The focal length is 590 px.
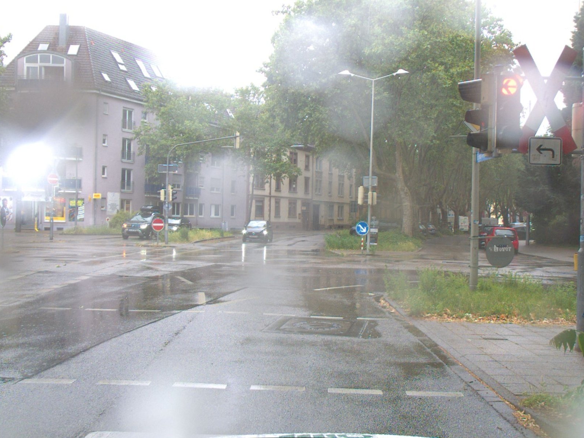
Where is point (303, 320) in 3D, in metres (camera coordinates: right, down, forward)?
(0.17, 1.41, 8.60)

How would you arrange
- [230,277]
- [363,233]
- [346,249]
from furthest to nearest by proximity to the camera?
[346,249], [363,233], [230,277]

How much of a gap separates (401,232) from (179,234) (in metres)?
13.7

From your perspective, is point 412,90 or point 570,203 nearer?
point 412,90

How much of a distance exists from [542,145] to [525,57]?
1.01 metres

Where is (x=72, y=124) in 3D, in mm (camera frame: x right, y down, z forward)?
(-19436, -7960, 52257)

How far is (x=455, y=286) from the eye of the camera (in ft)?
32.4

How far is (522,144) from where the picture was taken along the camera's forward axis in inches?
269

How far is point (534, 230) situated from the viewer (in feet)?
149

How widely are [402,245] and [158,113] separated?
30958 millimetres

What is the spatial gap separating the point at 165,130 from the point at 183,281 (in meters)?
25.3

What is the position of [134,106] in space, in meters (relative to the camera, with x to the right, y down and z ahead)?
(-15.18, -10.35, 56.62)

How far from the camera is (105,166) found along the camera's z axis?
5401cm

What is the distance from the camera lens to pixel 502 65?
7030mm

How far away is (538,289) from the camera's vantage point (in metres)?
11.3

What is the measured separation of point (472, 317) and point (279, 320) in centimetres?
304

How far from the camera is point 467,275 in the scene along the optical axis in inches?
464

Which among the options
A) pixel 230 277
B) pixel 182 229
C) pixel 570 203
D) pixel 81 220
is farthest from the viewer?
pixel 81 220

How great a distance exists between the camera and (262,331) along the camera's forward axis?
25.4 ft

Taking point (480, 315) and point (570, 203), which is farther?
point (570, 203)

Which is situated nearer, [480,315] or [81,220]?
[480,315]

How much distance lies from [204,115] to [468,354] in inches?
1880

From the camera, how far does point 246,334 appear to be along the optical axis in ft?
25.1
